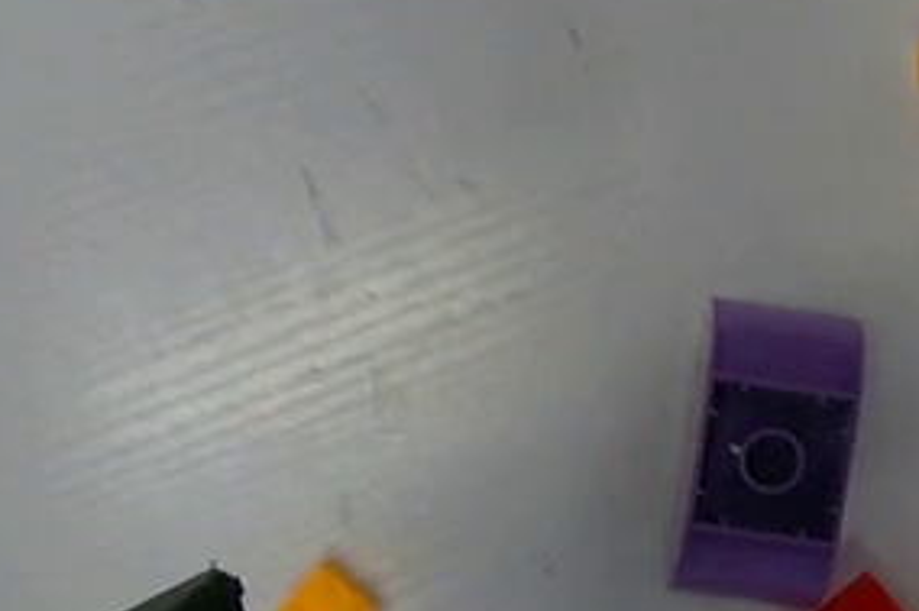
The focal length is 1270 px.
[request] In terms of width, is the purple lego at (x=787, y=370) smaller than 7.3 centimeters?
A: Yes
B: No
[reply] A
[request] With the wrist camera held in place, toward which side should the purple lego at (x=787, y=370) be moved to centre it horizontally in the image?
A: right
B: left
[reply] B
